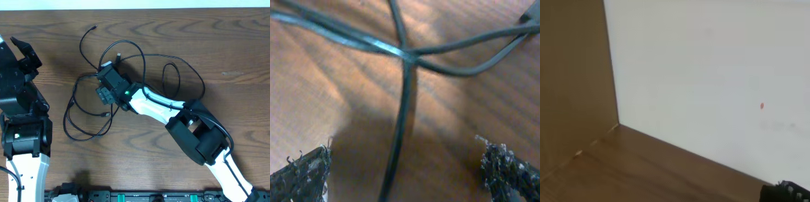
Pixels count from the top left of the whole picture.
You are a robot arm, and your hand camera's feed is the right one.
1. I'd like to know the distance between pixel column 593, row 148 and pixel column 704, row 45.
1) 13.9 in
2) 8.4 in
1) 13.9 in
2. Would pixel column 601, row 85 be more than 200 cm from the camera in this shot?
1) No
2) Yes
1) No
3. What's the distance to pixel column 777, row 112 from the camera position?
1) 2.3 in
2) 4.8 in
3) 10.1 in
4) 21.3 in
4) 21.3 in
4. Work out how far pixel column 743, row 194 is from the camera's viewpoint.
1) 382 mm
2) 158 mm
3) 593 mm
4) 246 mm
3) 593 mm
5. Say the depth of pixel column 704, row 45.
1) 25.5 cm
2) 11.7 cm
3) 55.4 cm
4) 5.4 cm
3) 55.4 cm
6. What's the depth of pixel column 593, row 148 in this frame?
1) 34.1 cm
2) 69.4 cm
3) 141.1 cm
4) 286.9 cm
2) 69.4 cm
